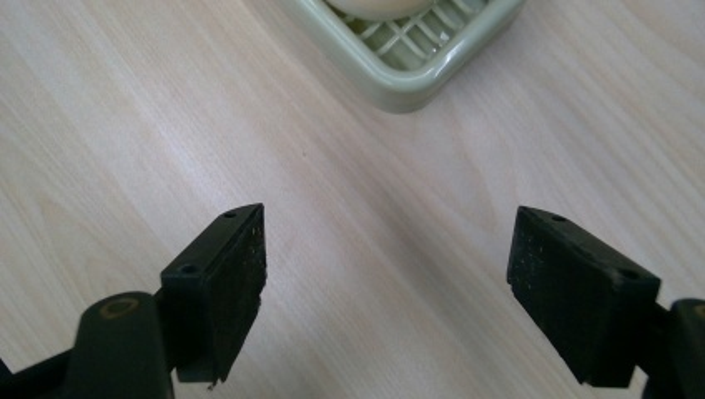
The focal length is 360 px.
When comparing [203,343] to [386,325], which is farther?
[386,325]

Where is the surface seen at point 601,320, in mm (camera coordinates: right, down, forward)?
(46, 22, 66)

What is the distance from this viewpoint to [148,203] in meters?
0.177

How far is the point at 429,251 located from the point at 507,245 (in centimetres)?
3.7

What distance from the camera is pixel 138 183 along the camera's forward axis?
0.578 ft

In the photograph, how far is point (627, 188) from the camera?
165 mm

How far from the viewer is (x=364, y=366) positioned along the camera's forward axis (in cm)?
17.6

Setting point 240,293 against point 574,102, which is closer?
point 240,293

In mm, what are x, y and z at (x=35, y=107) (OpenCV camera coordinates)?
(-156, -45, 177)

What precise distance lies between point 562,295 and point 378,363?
119 millimetres

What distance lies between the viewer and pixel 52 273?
0.181 meters

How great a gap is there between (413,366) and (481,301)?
0.149 feet

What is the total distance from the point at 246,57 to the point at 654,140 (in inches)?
7.54

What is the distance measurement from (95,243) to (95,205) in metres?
0.019

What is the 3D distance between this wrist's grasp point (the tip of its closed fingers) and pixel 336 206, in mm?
62

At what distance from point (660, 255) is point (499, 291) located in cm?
7.5

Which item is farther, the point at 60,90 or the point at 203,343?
the point at 60,90

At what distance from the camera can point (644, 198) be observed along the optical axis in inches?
6.49

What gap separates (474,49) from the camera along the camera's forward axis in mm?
136

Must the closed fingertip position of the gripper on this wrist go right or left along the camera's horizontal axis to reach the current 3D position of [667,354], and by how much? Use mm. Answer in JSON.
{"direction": "right", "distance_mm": 43}

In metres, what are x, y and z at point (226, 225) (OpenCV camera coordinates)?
(-0.029, 0.006, 0.084)

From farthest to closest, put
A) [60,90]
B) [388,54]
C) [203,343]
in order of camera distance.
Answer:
[60,90], [388,54], [203,343]

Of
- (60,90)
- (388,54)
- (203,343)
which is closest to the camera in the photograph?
(203,343)

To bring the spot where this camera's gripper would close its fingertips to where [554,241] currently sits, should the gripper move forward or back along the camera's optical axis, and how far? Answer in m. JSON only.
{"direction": "back", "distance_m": 0.033}

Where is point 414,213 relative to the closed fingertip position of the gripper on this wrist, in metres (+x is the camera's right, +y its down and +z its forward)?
(0.021, 0.000, 0.058)

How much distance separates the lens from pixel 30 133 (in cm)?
17.8

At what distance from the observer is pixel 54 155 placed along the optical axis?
17.8cm
